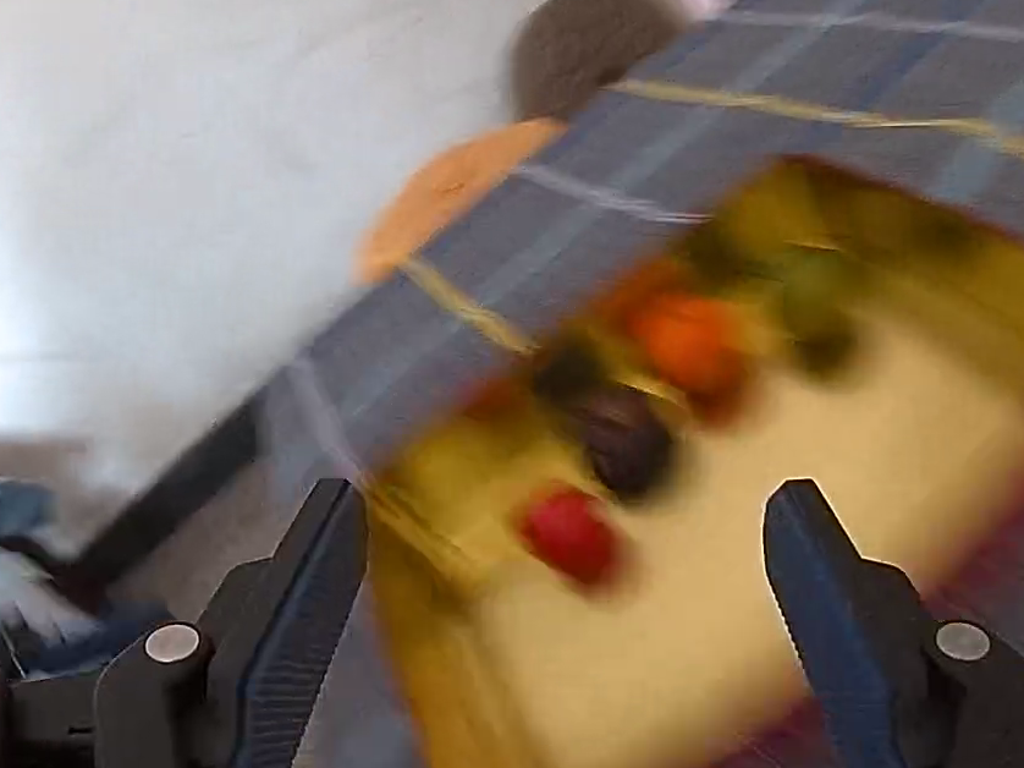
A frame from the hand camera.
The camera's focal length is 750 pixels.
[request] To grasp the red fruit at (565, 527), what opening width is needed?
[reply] That'd be about 27 millimetres.
